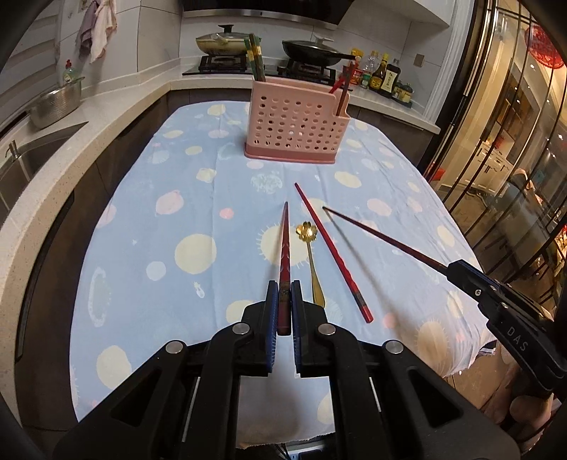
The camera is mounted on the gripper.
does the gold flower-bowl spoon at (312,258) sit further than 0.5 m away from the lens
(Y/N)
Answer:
N
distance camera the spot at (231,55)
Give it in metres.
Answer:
Depth: 0.749 m.
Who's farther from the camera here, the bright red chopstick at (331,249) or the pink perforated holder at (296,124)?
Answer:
The pink perforated holder is further.
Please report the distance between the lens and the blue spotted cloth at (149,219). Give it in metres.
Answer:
0.253 m, roughly.
